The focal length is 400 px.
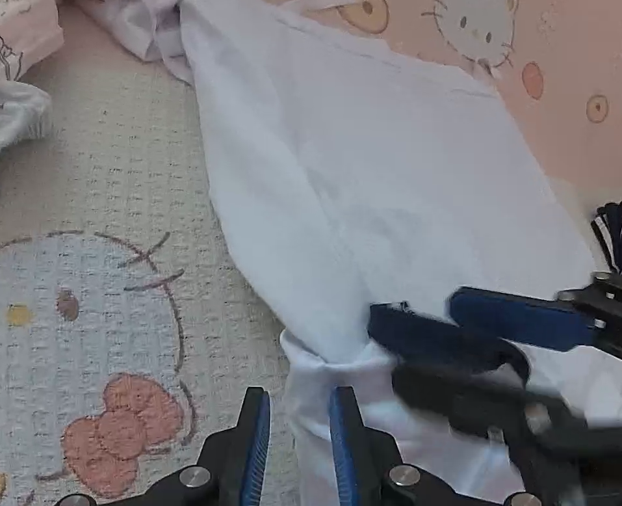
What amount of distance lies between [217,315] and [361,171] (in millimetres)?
140

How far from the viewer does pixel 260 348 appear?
17.2cm

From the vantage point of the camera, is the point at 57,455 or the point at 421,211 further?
the point at 421,211

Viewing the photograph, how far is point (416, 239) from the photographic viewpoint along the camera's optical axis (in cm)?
25.1

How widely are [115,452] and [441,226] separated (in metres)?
0.24

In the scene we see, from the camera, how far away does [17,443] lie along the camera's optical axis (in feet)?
0.35

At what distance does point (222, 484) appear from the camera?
7.6 centimetres

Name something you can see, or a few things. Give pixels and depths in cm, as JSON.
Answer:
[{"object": "cartoon-cat mat", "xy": [61, 229], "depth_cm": 15.4}]

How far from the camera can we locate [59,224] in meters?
0.15

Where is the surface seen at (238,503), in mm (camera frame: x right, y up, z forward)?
(-15, -52, 70)

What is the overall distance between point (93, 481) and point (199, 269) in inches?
4.05

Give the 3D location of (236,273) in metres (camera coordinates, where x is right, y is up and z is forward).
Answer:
(-0.035, -0.009, 0.185)

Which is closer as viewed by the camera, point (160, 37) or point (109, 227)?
point (109, 227)

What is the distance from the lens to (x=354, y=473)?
3.15 inches

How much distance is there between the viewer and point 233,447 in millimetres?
89

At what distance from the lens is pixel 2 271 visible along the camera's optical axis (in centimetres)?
13.2

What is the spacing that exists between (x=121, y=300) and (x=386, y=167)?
0.20 m

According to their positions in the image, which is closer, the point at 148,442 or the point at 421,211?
the point at 148,442
